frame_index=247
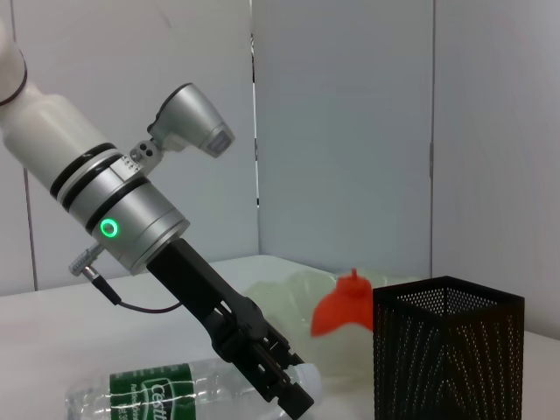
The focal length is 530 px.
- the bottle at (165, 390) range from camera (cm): 35.6
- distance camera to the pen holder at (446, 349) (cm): 32.5
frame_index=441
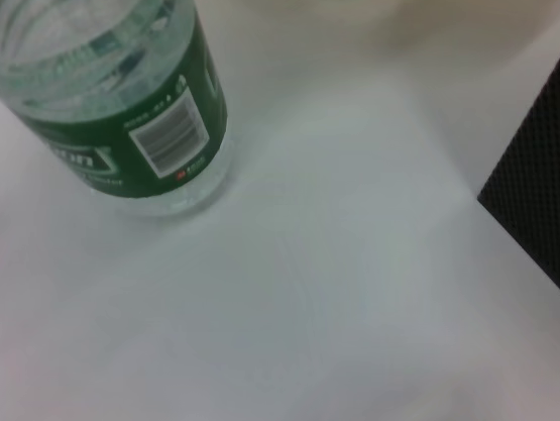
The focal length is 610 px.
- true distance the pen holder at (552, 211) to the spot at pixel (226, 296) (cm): 11.1
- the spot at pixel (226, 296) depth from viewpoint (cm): 21.9
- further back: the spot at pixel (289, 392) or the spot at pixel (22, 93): spot at pixel (289, 392)
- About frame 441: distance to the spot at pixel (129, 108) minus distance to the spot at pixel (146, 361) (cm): -5.5
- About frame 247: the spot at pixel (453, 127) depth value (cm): 67.6
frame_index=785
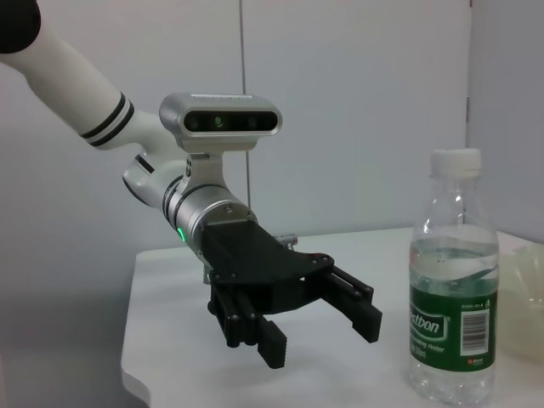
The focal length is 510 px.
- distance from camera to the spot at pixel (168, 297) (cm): 60.7
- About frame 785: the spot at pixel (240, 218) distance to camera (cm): 41.7
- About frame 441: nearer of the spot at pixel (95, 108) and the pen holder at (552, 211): spot at pixel (95, 108)
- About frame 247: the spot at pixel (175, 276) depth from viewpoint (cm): 37.3
